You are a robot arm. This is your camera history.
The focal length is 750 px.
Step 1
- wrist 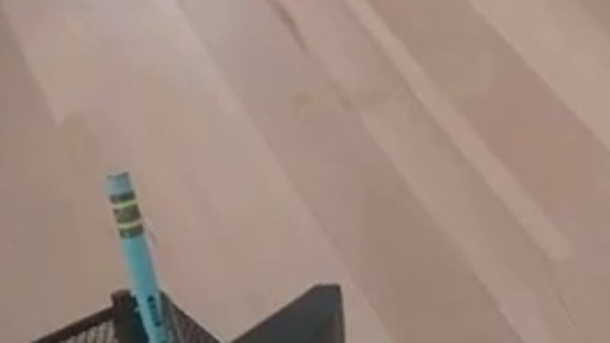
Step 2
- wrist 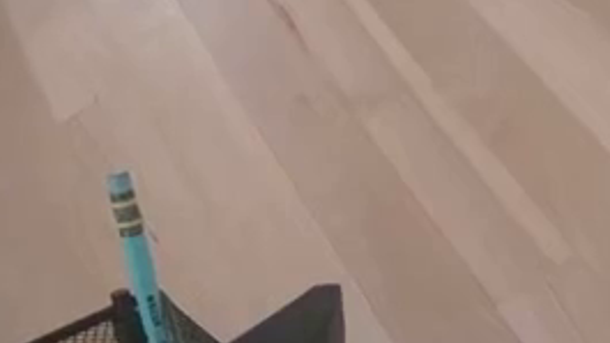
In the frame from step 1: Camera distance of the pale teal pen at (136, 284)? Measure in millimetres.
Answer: 255
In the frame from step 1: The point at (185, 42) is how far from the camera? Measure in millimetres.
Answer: 471
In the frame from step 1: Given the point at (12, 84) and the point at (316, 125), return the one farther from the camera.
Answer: point at (12, 84)
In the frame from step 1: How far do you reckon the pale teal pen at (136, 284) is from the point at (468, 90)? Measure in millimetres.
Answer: 220
